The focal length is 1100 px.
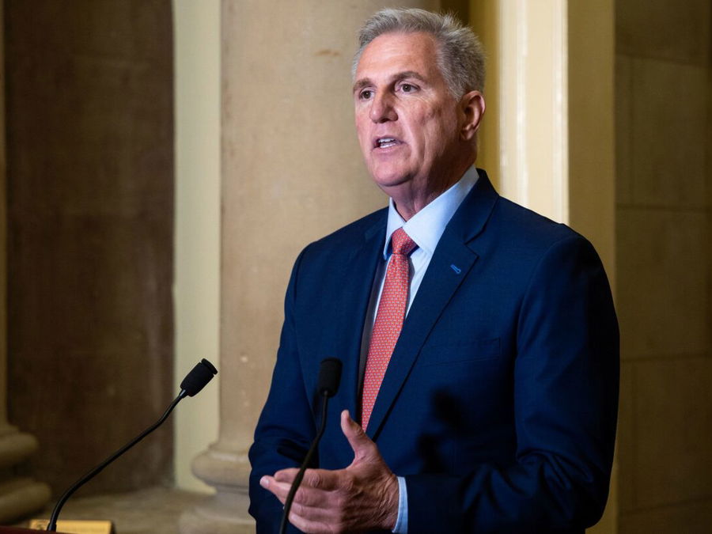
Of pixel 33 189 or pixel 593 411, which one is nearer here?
pixel 593 411

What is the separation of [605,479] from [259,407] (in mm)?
1661

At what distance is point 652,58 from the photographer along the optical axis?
13.0ft

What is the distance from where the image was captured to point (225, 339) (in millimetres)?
3442

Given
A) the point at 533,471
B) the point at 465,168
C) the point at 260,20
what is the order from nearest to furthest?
the point at 533,471
the point at 465,168
the point at 260,20

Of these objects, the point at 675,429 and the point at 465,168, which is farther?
the point at 675,429

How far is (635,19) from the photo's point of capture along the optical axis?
3.88m

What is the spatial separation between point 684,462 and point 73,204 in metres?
2.46

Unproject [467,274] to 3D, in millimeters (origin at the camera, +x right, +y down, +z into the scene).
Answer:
(206, 15, 2032)

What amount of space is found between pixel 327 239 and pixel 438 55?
49 centimetres

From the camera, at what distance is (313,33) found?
3264mm

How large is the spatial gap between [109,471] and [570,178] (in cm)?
206

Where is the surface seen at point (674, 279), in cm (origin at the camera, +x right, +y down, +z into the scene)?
(116, 5, 405)

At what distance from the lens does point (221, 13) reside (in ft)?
12.3

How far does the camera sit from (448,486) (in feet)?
6.07

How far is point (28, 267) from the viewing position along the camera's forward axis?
4007 millimetres

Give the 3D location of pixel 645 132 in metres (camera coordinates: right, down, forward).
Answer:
(1.03, -0.48, 3.93)

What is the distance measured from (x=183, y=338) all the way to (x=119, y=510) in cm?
71

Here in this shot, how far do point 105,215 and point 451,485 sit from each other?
2.64m

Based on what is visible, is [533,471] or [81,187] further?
[81,187]

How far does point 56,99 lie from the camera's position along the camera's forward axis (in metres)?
4.09

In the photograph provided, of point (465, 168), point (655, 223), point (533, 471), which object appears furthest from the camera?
point (655, 223)

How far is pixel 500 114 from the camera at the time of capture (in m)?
3.61
